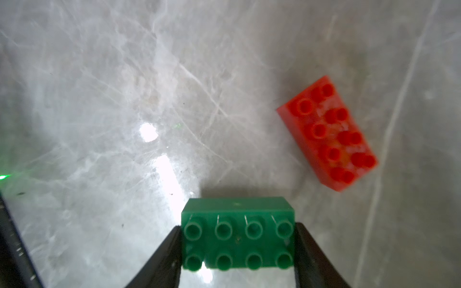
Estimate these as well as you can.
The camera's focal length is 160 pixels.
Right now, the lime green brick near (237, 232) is 1.2 centimetres from the gripper tips.
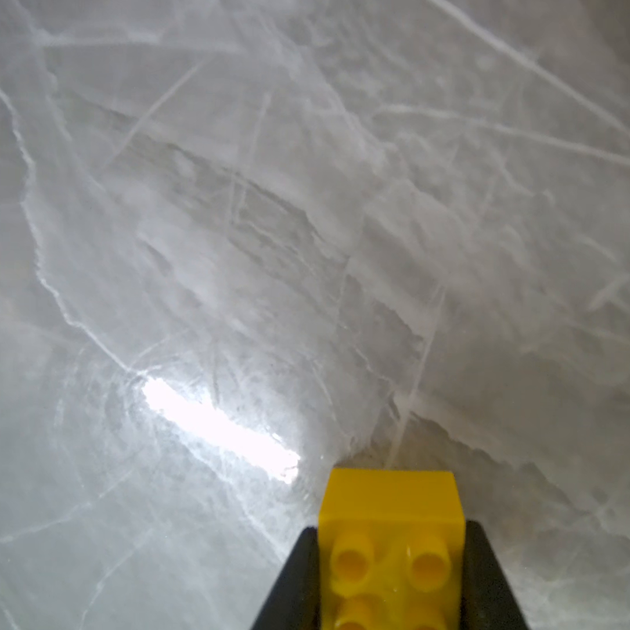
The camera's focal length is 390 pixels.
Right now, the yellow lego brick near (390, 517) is 2.1 centimetres from the gripper tips.
